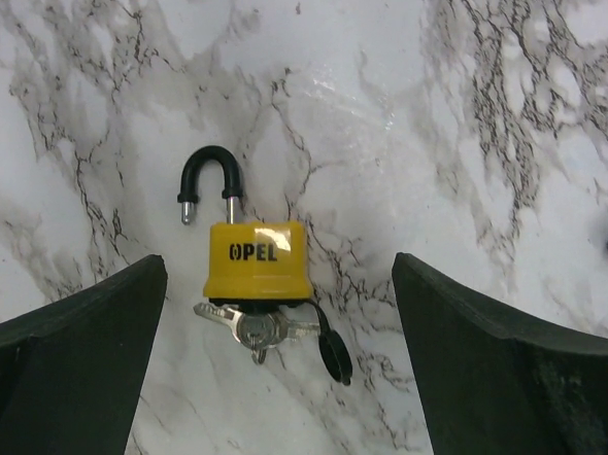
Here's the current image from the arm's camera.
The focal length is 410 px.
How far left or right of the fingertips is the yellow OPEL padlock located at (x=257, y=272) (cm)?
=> Left: 1.1 centimeters
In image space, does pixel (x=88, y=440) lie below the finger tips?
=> Yes
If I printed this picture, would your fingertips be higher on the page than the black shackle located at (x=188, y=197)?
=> No
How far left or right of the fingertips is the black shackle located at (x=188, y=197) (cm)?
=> Left: 4.8 centimeters
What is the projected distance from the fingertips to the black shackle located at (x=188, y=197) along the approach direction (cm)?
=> 5.8 centimeters
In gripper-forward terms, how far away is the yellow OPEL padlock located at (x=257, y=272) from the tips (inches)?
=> 0.5 inches
